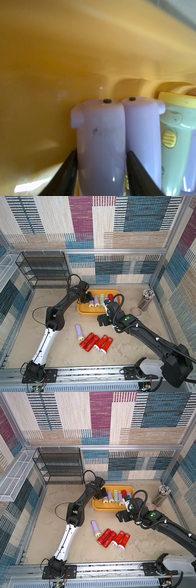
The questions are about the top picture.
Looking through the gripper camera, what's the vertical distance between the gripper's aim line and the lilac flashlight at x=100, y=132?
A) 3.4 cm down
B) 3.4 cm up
B
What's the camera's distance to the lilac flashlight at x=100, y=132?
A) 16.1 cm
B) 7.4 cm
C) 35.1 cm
B
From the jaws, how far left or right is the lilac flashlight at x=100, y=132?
0.2 cm left
